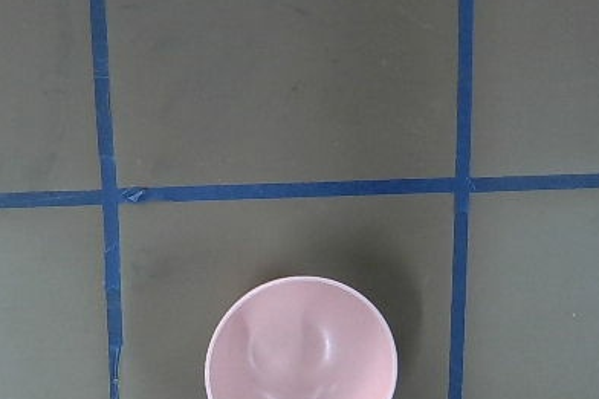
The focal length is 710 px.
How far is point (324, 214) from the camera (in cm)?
47.5
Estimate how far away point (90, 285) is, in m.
0.47
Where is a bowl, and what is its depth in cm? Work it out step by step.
Location: (303, 350)
Edge pixels: (205, 369), (396, 369)
Span in pixels = 396 − 205 = 191 px
Real span ≈ 11.8 cm
Depth = focal length × real span ÷ span in pixels = 710 × 11.8 ÷ 191 = 43.9 cm
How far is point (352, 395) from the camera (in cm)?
46.6
